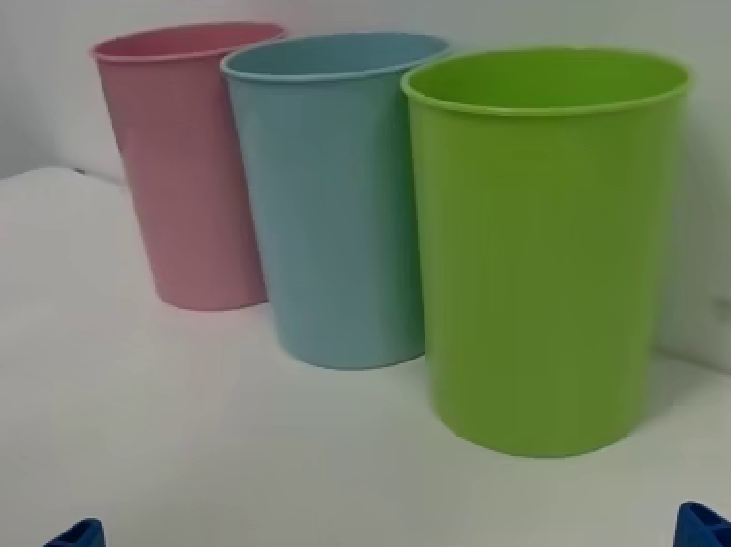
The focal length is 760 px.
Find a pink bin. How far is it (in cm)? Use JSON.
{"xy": [184, 169], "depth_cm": 61.2}
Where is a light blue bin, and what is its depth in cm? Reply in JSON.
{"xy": [333, 207], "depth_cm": 51.7}
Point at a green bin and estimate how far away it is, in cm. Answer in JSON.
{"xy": [546, 256], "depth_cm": 41.2}
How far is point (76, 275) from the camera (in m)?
0.773
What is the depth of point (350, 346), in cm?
57.7
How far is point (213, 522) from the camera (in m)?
0.450
